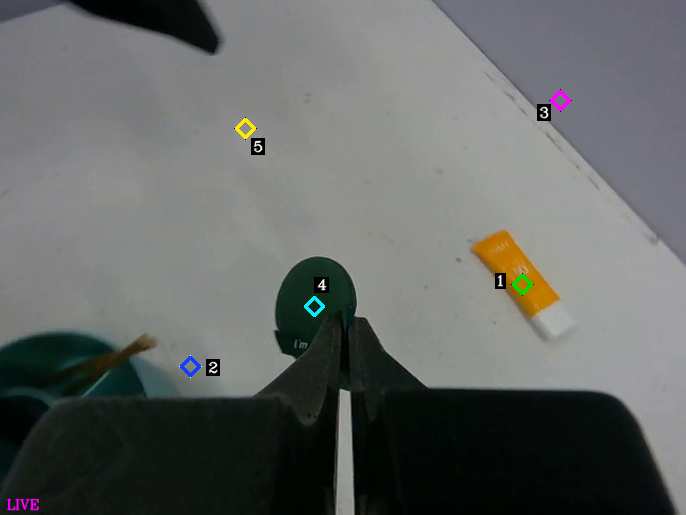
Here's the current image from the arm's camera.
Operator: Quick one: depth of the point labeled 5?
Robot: 47.9 cm.
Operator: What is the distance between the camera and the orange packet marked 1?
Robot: 40.2 cm.
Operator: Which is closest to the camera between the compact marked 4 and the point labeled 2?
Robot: The compact marked 4.
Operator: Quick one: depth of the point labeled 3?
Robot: 47.6 cm.
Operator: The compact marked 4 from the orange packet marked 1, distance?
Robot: 30.7 cm.
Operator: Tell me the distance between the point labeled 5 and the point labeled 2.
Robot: 26.7 cm.
